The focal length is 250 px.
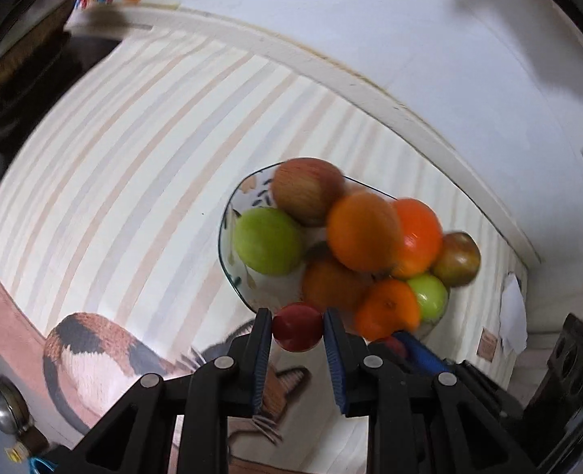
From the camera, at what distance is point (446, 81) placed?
228 millimetres

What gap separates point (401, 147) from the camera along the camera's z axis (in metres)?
0.333

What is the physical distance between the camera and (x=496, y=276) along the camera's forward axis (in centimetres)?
34.4

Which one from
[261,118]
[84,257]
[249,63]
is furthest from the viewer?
[249,63]

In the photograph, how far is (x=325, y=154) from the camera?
28.9 centimetres

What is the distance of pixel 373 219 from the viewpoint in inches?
6.61

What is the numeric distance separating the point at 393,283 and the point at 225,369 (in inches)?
6.76

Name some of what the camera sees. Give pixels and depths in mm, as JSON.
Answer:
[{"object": "striped tablecloth", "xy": [132, 170], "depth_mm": 220}, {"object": "small red fruit", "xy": [297, 325], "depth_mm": 112}, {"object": "fruit bowl", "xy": [229, 255], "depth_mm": 204}]

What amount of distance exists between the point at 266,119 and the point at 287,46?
131 millimetres

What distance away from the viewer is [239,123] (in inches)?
10.53

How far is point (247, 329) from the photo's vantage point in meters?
0.216

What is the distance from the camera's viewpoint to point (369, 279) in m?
0.209

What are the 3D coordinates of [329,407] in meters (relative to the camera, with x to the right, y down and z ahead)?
(0.040, 0.179, 0.215)

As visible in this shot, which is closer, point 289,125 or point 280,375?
point 280,375

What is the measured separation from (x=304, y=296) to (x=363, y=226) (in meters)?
0.076

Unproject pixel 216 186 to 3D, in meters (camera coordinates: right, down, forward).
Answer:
(-0.077, -0.052, 0.242)

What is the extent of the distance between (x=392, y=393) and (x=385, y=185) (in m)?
0.286
